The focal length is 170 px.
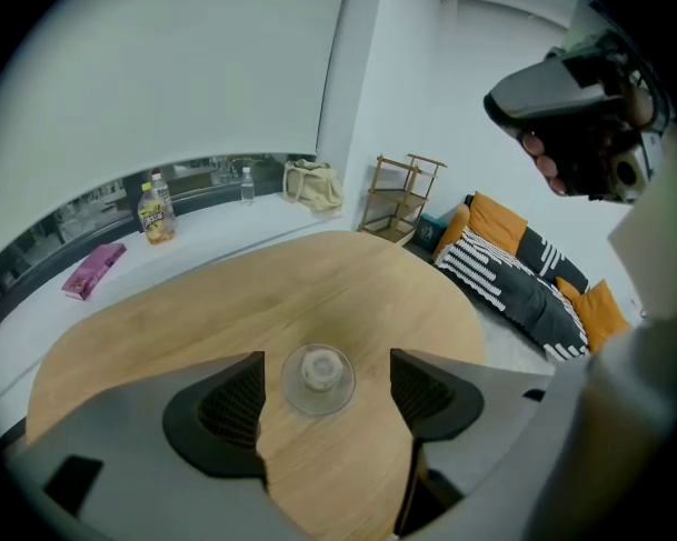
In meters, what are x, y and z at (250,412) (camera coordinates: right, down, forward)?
(-0.041, 0.068, 0.060)

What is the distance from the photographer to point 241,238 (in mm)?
589

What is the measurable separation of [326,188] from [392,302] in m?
0.66

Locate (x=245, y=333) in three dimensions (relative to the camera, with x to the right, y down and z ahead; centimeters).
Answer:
(-13.3, 9.1, 21.2)

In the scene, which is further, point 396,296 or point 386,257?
point 386,257

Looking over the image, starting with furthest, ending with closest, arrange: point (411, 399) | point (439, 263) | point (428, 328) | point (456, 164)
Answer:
point (456, 164), point (439, 263), point (428, 328), point (411, 399)

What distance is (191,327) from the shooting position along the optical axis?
0.19 m

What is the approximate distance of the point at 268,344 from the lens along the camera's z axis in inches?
8.22

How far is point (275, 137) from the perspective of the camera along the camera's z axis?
0.63m

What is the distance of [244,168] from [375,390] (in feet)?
2.88

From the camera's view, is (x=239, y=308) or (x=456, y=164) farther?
(x=456, y=164)

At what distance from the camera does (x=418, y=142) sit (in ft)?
4.38

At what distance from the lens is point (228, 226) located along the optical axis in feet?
1.82

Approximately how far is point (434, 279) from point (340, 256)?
9.88 inches

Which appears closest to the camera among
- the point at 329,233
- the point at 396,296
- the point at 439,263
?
the point at 396,296

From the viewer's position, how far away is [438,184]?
1414 millimetres

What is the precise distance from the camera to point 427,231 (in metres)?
1.53

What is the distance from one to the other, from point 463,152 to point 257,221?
70.69 inches

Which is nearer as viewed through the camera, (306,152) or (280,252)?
(280,252)

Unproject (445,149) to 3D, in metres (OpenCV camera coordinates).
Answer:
(1.006, -1.132, 1.235)

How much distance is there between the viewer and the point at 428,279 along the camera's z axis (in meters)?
0.40

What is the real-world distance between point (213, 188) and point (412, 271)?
100.2cm

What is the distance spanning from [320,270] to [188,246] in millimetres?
465
